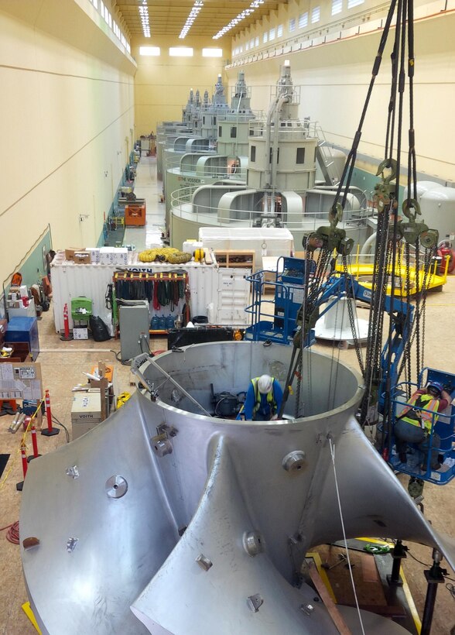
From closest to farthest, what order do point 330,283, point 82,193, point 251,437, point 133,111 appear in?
point 251,437, point 330,283, point 82,193, point 133,111

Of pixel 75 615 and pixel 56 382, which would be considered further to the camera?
pixel 56 382

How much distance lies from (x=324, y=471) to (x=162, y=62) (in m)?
63.3

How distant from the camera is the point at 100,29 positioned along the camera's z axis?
75.9ft

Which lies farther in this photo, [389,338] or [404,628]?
[389,338]

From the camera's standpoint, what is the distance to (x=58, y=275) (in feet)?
40.7

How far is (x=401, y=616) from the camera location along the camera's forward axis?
18.3ft

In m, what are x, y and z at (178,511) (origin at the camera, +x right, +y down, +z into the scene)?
(-0.40, 1.60, 4.70)

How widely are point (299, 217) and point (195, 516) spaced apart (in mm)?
17195

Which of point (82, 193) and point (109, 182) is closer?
point (82, 193)

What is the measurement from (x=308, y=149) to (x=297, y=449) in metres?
19.1

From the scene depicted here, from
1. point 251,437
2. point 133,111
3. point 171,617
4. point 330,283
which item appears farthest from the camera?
point 133,111

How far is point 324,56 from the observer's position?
29266mm

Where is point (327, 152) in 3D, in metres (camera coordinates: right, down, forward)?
(5.25, -8.66, 29.89)

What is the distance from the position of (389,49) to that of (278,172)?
19.8 feet

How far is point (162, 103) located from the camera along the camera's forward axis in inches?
2469

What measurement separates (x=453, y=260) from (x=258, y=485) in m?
15.1

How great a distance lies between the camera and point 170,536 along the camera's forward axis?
4.64 meters

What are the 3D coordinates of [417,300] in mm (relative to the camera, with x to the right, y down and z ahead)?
(2413, -211, 7246)

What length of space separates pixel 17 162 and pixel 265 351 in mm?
7868

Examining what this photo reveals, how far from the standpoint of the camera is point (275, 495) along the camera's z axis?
4.51 metres

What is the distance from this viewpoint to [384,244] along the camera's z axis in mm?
5719

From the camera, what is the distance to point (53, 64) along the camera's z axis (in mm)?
15578
